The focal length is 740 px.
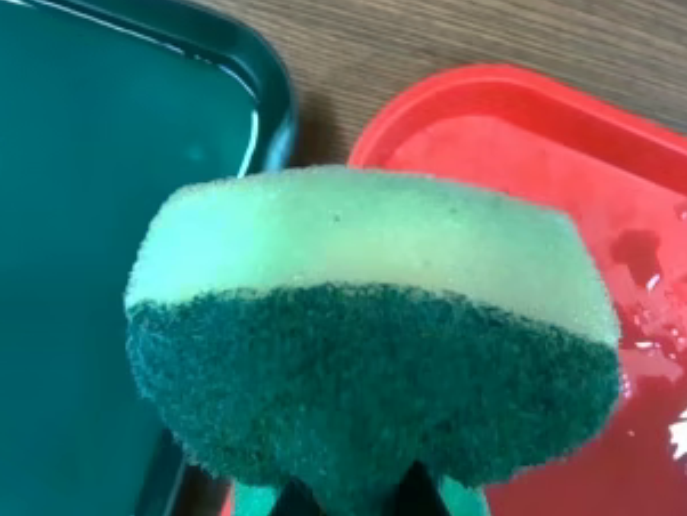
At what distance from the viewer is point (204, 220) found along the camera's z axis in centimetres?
8.3

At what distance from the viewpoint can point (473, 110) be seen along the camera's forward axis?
0.784 feet

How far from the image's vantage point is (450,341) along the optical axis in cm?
8.0

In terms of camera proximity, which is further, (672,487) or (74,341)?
(672,487)

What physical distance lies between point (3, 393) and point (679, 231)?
0.23 metres

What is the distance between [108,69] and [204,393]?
6.48 inches

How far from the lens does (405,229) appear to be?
0.08 m

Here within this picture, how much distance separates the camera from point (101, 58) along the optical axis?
22.0 centimetres

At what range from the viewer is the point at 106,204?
0.23 meters

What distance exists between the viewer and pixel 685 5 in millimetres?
253

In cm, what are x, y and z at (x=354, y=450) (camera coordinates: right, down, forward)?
(0.1, 2.2, 8.5)

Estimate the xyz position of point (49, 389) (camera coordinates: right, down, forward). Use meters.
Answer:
(-0.089, 0.040, 0.228)

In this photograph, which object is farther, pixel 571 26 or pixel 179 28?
pixel 571 26

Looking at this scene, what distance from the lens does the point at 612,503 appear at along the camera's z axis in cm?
26.4

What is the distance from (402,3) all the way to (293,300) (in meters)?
0.18

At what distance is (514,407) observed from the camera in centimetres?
8.4

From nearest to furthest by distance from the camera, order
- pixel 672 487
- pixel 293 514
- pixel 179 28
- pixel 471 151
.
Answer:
pixel 293 514, pixel 179 28, pixel 471 151, pixel 672 487

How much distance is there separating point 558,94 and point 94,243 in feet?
0.49

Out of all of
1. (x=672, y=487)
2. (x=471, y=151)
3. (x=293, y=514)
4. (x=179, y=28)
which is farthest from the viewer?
(x=672, y=487)

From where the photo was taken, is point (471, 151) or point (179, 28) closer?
point (179, 28)

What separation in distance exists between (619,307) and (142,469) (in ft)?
0.55

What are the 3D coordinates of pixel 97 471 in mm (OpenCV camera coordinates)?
(-76, 66, 233)

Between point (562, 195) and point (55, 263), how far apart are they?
0.539ft
